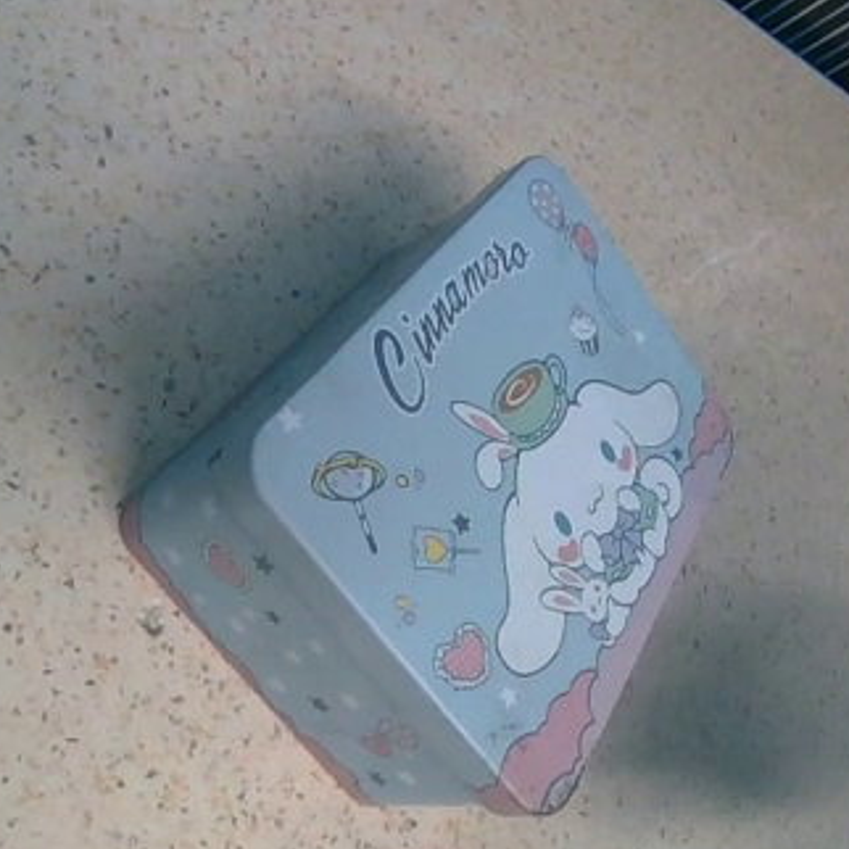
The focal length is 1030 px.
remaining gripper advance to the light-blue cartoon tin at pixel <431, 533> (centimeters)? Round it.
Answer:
It's 15cm.
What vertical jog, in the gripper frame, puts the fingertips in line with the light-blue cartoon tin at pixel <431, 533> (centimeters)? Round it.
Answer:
It's 7cm down in the gripper's frame.
